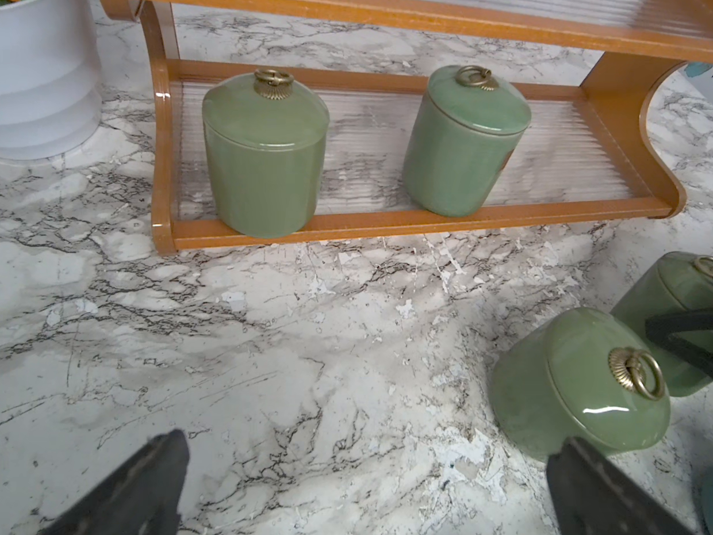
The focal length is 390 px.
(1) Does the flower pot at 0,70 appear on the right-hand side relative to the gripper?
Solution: No.
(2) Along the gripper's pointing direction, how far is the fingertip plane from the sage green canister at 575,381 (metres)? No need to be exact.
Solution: 0.09 metres along the approach axis.
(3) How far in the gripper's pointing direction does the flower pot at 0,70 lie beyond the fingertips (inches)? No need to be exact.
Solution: 7 inches more.
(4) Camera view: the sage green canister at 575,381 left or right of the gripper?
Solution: My answer: right.
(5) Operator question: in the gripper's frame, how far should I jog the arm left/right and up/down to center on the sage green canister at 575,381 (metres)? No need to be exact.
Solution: Move the gripper 0.11 metres to the right and 0.07 metres down.
